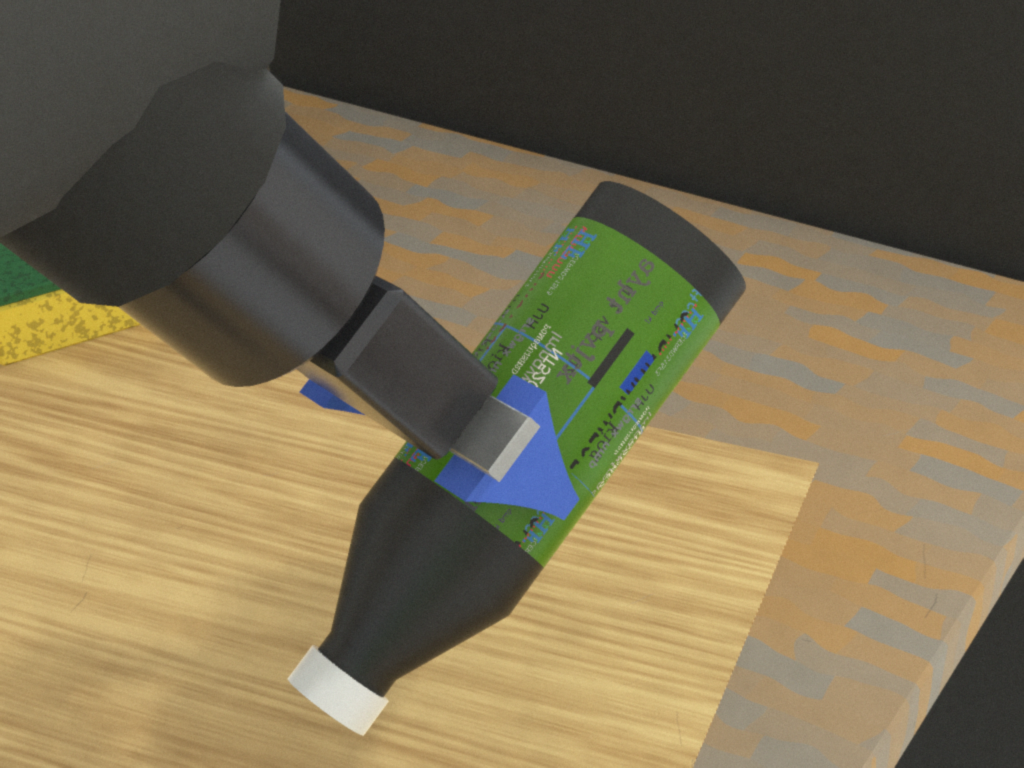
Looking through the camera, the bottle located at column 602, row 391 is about 51.5 centimetres away.
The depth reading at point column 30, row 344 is 80.0 centimetres.
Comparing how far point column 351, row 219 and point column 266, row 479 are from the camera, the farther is point column 266, row 479.
